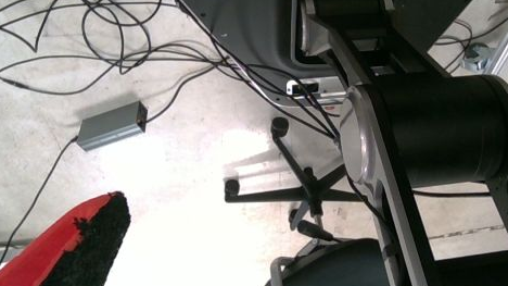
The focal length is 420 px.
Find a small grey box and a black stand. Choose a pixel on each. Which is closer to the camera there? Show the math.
Small grey box: at (123, 122), depth ≈ 128.0 cm
Black stand: at (314, 191), depth ≈ 158.6 cm
Comparison: 128.0 < 158.6
Closer to the camera: small grey box
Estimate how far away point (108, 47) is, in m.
1.159
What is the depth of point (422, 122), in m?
0.436
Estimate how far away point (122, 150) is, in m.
1.450
